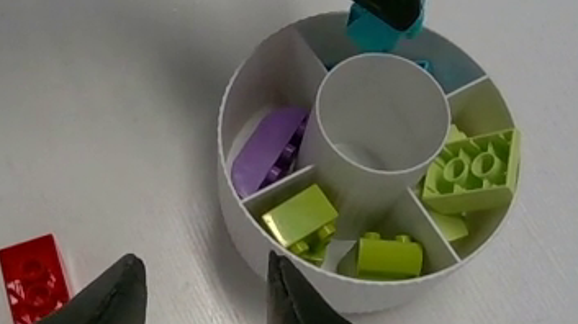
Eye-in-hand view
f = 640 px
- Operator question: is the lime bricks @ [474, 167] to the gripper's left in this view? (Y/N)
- N
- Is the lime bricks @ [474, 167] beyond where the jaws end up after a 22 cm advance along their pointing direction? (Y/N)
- N
